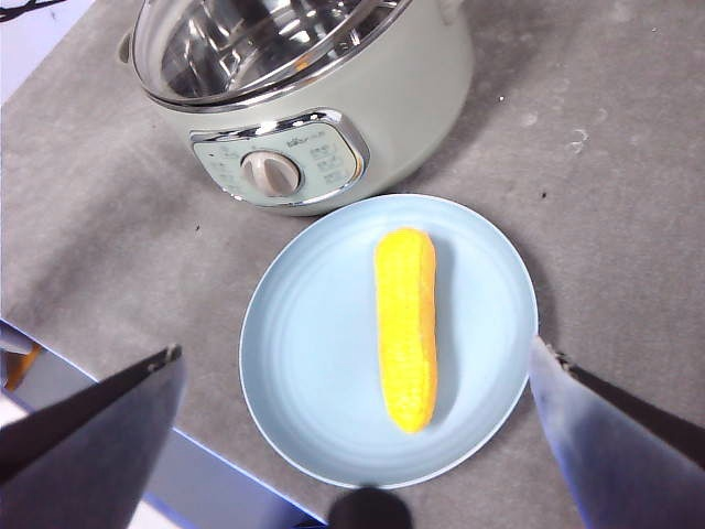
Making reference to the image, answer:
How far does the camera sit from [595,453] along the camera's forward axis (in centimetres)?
10.4

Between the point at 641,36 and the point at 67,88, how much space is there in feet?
2.25

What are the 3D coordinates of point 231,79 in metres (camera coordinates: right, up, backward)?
(-0.118, 0.168, -0.456)

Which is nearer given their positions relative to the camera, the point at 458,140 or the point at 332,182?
the point at 332,182

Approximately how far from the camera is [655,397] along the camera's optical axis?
27.2 cm

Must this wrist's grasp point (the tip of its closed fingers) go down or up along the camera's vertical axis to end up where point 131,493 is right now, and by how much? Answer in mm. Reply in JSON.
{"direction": "down", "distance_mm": 22}

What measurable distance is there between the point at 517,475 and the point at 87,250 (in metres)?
0.44

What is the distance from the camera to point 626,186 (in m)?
0.34

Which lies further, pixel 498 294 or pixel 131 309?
pixel 131 309

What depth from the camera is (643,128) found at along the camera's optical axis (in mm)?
353

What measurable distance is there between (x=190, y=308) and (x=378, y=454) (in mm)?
208

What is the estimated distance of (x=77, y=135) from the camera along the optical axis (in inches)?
24.05

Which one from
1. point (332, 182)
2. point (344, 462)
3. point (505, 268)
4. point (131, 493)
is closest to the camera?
point (131, 493)

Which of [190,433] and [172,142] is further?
[172,142]

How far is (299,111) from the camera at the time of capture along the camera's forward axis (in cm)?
30.6

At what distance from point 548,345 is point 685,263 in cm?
9.5

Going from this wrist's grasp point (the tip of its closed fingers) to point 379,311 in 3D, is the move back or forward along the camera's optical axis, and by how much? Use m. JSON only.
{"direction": "forward", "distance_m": 0.186}

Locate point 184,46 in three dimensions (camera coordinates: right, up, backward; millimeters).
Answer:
(-146, 179, -413)

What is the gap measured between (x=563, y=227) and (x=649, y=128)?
97 millimetres

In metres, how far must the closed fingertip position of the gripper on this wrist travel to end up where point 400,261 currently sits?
0.19

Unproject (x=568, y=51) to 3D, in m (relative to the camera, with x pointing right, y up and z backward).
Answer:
(0.171, 0.174, -0.411)

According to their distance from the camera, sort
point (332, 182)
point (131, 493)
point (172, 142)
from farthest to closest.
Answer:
point (172, 142), point (332, 182), point (131, 493)

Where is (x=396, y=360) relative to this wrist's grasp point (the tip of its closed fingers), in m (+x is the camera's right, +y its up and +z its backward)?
(0.021, -0.033, -0.165)

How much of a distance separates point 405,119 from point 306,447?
226mm

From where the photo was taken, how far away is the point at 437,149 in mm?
409

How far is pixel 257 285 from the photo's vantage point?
404 millimetres

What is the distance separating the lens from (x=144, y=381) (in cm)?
10.6
